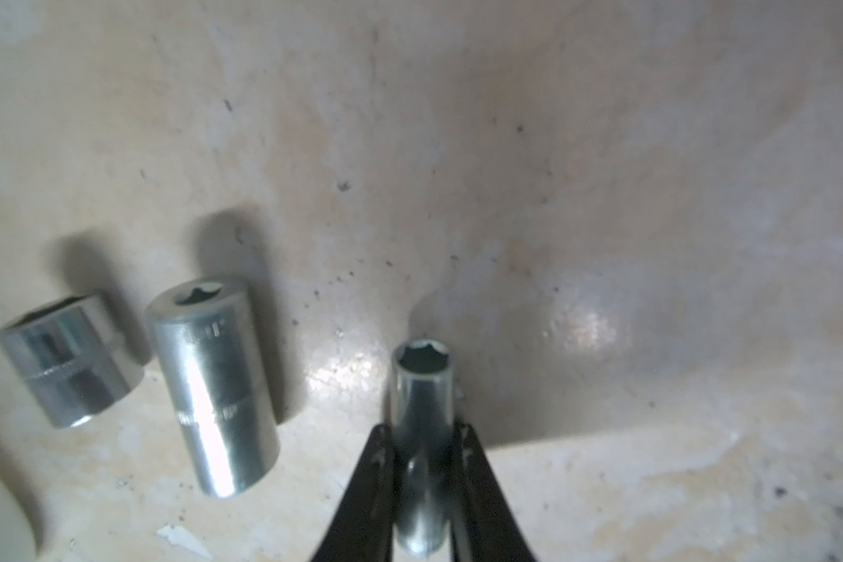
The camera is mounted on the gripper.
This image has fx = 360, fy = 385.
Q1. please estimate depth for the short socket near (71,360)
A1. 3.2 in.

Q2. Checking: how far is the taller socket near (211,387) from my camera right now?
A2. 3.0 in.

Q3. In the real world, how long is the taller socket near (211,387)?
A3. 1.9 in.

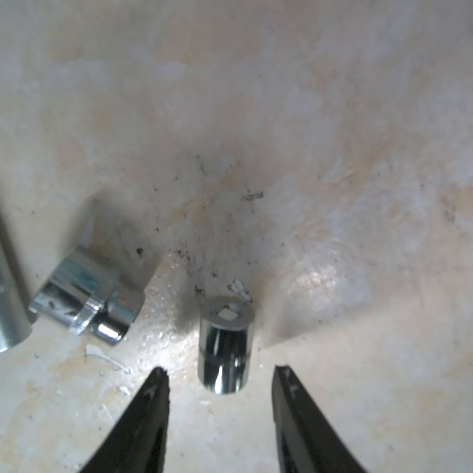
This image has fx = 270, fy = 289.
Q4. please estimate depth for the knurled chrome socket near (90,299)
A4. 3.4 in.

Q5. Checking: how far is the short chrome socket near (226,343) from my camera right now?
A5. 3.5 in.

